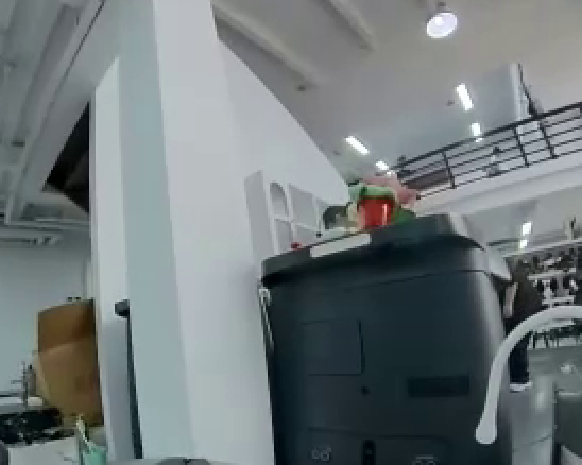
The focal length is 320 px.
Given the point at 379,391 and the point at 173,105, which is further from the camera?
the point at 173,105

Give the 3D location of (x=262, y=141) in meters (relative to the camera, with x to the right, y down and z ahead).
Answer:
(-0.225, -0.788, 2.801)

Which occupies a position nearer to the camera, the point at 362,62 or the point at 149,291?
the point at 149,291

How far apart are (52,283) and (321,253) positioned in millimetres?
3902

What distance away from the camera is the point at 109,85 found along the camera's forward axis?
1.788 metres

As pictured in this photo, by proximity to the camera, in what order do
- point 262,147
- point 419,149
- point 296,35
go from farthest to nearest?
point 419,149 → point 296,35 → point 262,147

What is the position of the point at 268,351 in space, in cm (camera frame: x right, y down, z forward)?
(-4.9, 30.8, 80.3)

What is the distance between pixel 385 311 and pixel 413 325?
0.064 metres

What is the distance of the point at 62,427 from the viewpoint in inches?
44.17

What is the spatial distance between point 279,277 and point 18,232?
3784 millimetres

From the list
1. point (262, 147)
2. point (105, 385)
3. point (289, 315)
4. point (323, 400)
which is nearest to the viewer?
point (323, 400)

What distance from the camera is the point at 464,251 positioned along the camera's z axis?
0.662 m

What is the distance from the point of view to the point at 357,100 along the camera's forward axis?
603.6cm

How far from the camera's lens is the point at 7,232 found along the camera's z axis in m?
2.828

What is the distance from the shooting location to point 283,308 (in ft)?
2.650

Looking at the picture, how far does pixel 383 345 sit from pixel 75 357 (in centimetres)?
148.1

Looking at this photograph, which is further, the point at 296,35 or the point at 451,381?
the point at 296,35

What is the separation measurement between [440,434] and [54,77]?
240.3 centimetres

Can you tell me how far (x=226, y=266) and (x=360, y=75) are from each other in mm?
5951

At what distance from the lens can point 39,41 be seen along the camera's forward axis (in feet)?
4.896

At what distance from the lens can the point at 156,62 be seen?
0.743 m

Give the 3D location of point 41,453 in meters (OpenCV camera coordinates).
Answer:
(-0.821, 0.748, 0.696)

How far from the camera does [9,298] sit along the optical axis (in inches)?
106.98
